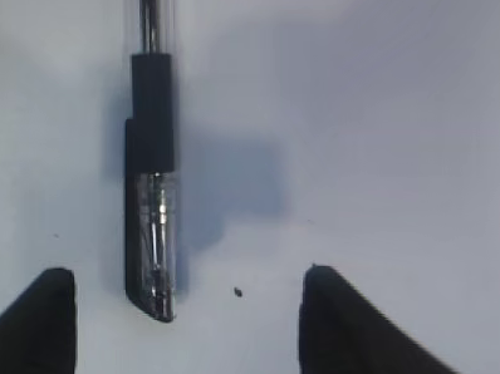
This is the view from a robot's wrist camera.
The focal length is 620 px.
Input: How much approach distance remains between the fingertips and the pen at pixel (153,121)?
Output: The pen at pixel (153,121): 44mm.
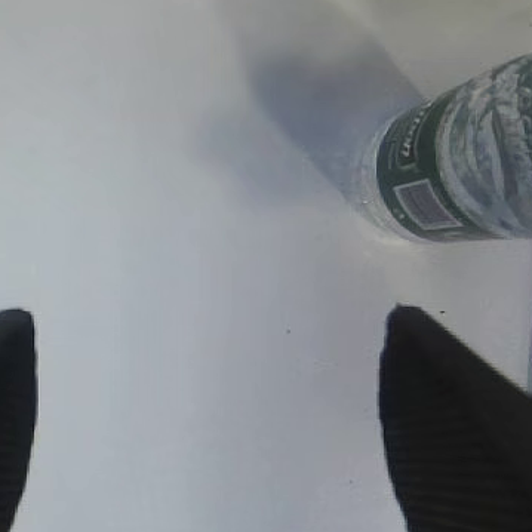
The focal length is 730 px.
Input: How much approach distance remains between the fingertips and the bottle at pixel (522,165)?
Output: The bottle at pixel (522,165): 103mm.
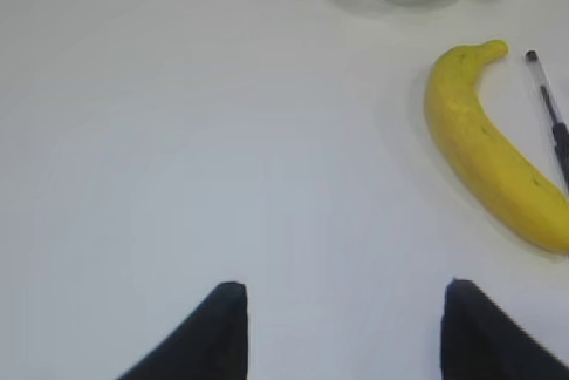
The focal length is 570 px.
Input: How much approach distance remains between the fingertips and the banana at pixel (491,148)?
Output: The banana at pixel (491,148): 264mm.
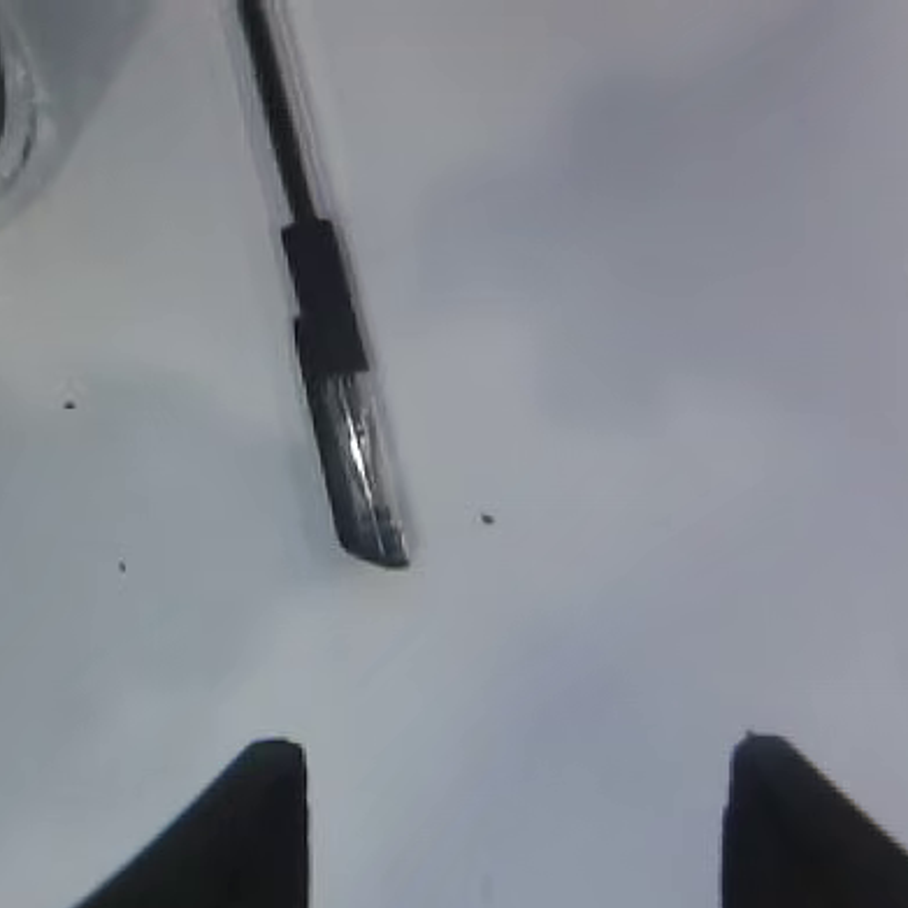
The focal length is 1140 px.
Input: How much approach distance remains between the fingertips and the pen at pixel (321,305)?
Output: The pen at pixel (321,305): 118mm.
